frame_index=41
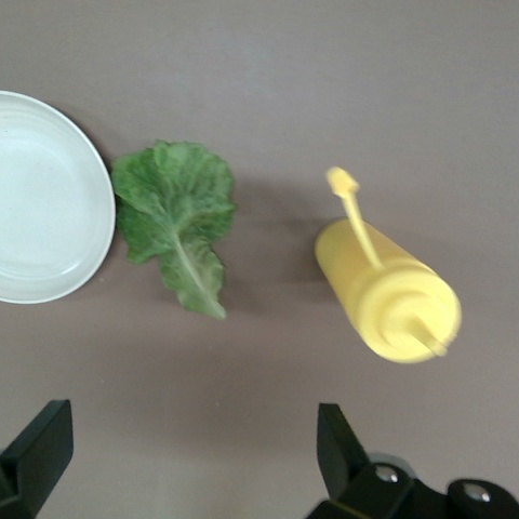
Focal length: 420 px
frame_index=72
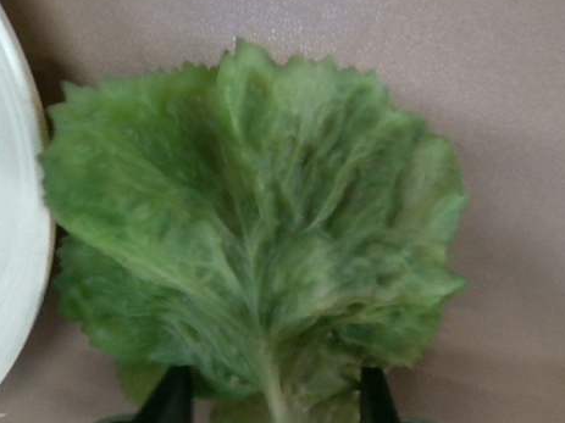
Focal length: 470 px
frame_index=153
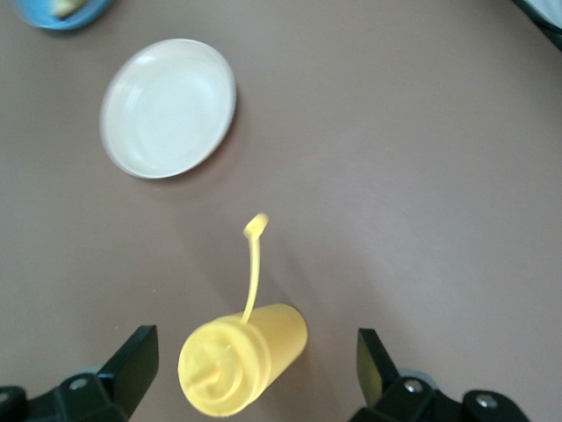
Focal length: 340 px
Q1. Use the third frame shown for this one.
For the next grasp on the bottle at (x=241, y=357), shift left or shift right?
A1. left

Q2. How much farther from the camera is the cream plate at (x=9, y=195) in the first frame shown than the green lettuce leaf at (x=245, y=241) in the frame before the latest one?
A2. 287 mm

